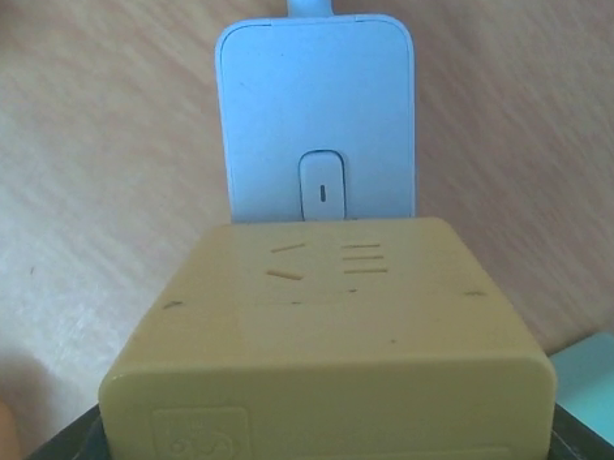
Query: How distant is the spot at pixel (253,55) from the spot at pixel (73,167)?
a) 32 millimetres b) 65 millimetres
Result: b
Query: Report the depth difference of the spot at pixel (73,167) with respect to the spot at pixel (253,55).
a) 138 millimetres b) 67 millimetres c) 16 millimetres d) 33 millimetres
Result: d
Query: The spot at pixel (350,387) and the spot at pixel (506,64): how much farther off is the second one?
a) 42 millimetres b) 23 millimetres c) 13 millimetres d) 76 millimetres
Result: d
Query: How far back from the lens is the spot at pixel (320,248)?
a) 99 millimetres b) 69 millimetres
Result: a
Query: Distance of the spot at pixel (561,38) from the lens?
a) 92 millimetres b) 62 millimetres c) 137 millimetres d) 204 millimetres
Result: c
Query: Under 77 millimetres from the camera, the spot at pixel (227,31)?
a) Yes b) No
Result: b
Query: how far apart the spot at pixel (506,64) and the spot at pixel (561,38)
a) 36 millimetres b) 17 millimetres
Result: b
